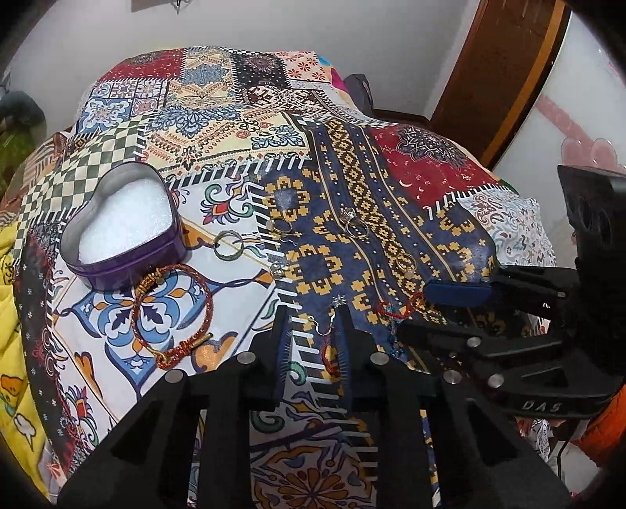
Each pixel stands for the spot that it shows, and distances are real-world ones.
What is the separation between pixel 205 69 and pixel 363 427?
0.727 meters

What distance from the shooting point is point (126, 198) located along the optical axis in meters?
0.139

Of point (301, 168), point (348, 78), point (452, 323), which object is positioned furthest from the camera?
point (348, 78)

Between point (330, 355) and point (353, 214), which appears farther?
point (353, 214)

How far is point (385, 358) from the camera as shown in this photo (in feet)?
0.252

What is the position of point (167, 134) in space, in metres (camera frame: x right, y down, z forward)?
(-0.152, -0.121, 0.193)

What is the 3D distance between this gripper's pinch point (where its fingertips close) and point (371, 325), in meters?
0.042

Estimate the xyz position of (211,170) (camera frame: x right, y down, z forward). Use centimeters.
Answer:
(-9.0, -7.1, 18.8)

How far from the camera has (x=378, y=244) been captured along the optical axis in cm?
19.3

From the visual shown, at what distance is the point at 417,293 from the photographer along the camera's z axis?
17.6 centimetres

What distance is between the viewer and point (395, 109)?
5.608 feet

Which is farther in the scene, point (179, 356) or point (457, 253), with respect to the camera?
point (457, 253)

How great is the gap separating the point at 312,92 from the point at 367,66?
1.220 meters

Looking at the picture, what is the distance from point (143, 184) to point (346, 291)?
0.174m

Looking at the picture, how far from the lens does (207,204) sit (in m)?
0.183

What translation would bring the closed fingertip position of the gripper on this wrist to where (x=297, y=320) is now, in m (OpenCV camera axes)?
(-0.010, 0.007, 0.013)

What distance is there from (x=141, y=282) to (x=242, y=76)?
57.1 centimetres

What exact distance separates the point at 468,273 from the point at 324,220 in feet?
0.432

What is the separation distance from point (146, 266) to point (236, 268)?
0.206 ft

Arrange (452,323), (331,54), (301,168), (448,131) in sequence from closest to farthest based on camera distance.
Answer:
(452,323)
(301,168)
(331,54)
(448,131)

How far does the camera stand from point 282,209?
19.9 cm

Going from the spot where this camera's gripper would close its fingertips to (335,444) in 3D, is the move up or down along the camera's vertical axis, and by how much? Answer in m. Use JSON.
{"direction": "down", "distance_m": 0.057}

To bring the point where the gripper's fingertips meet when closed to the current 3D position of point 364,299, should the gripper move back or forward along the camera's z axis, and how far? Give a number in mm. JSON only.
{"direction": "forward", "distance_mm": 27}

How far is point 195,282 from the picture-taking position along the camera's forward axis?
0.142 m

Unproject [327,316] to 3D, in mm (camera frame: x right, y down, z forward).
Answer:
(8, 40, 148)

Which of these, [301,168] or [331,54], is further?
[331,54]

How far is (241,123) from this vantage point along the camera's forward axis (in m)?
0.219
